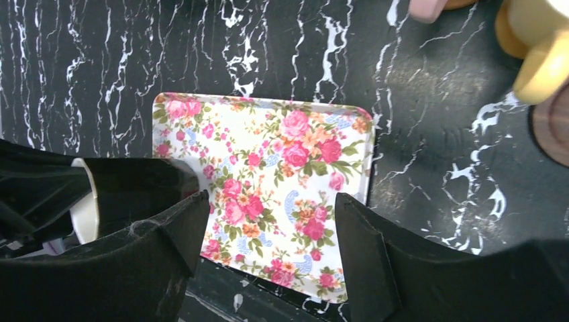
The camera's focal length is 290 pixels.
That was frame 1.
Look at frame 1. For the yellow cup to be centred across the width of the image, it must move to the left.
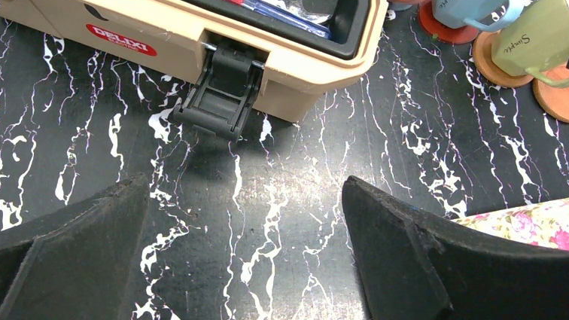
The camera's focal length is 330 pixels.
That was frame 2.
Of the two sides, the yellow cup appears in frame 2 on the right.
